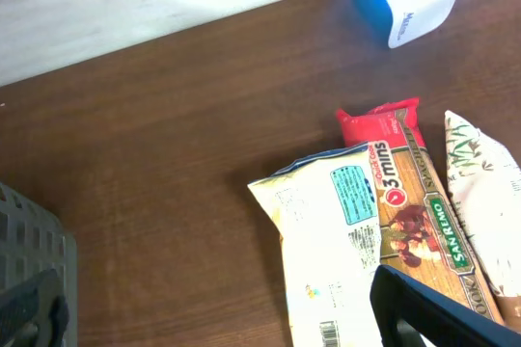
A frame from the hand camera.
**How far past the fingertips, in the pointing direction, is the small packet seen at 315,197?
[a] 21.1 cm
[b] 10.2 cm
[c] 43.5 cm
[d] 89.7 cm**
a

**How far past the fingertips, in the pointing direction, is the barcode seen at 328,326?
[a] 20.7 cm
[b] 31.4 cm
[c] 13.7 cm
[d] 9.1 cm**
c

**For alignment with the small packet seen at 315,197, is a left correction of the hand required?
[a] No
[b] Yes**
a

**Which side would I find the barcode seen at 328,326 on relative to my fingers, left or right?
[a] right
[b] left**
a

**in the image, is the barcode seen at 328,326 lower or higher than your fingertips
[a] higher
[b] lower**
b

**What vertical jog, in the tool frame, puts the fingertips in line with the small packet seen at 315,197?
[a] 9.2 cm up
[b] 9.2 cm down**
b

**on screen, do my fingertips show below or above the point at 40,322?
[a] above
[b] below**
a

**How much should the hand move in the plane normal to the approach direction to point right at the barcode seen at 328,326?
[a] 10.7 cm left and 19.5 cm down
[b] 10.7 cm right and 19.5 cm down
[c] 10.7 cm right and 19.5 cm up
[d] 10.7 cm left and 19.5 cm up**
b

